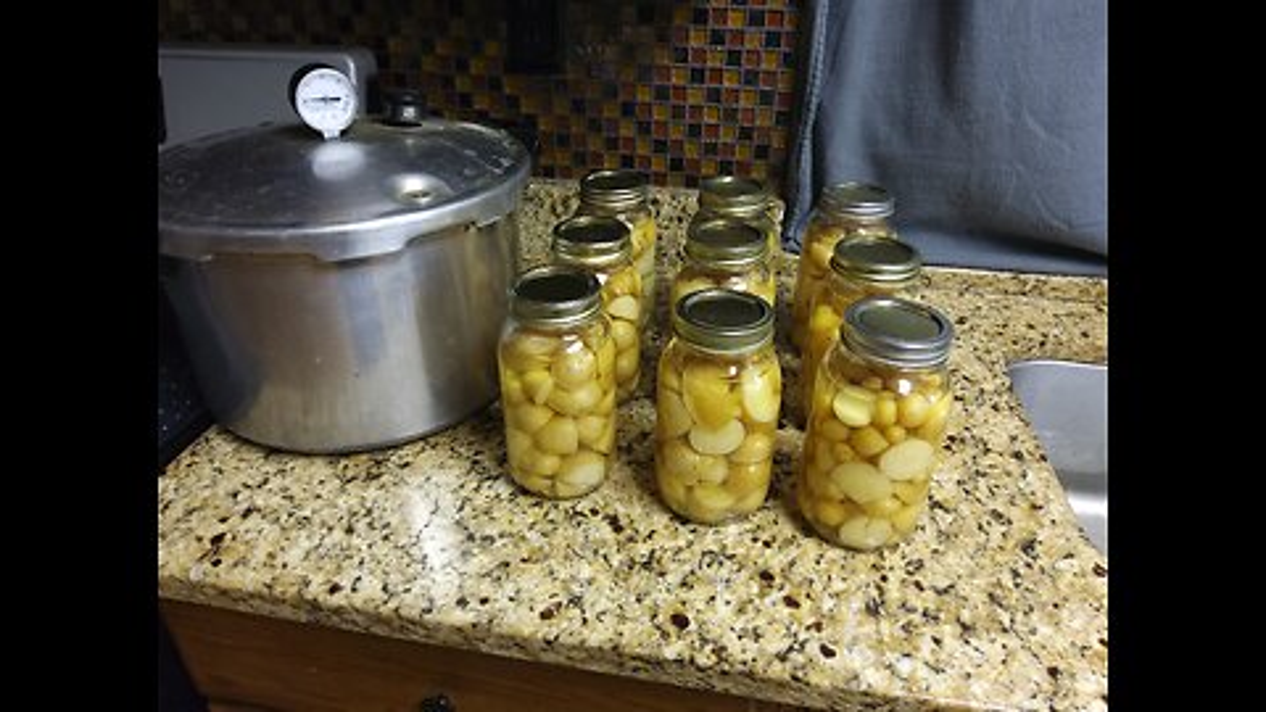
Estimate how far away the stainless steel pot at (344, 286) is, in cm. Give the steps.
Edge pixels: (160, 279), (513, 279)
Physical size ≈ 27.4 cm
Apparent size = 513 - 160 = 353 px
Focal length ≈ 790 px
Distance = focal length * physical size / apparent size = 790 * 27.4 / 353 = 61.3 cm
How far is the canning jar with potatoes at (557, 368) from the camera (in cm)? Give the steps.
Edge pixels: (551, 266), (566, 499)
Physical size ≈ 18.2 cm
Apparent size = sqrt((566 - 551)^2 + (499 - 266)^2) = 233 px
Distance = focal length * physical size / apparent size = 790 * 18.2 / 233 = 61.7 cm
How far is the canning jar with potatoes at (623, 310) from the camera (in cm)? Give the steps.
Edge pixels: (559, 223), (636, 387)
Physical size ≈ 16.7 cm
Apparent size = sqrt((636 - 559)^2 + (387 - 223)^2) = 181 px
Distance = focal length * physical size / apparent size = 790 * 16.7 / 181 = 72.9 cm
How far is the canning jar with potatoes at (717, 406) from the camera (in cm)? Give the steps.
Edge pixels: (720, 288), (716, 524)
Physical size ≈ 17.6 cm
Apparent size = sqrt((720 - 716)^2 + (524 - 288)^2) = 236 px
Distance = focal length * physical size / apparent size = 790 * 17.6 / 236 = 58.9 cm
